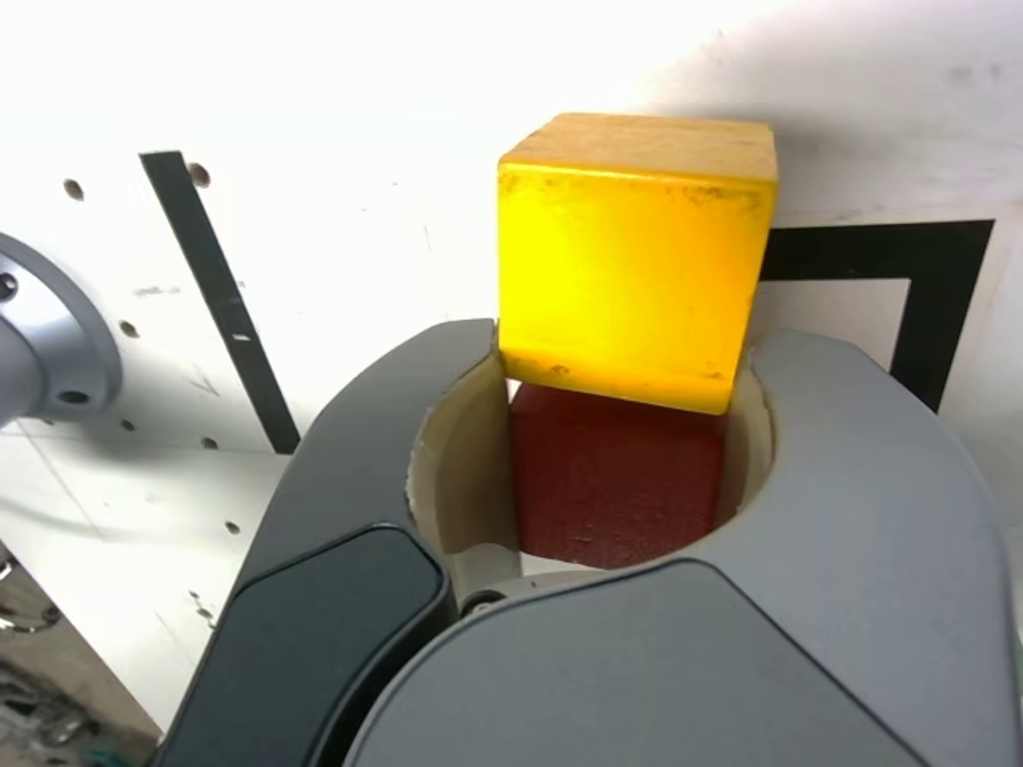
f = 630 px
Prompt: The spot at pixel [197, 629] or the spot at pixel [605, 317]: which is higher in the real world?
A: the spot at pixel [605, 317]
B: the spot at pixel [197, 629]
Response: A

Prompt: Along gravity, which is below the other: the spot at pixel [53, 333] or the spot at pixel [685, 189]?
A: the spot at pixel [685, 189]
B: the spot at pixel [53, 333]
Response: B

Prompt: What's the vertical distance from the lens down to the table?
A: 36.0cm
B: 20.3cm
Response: B

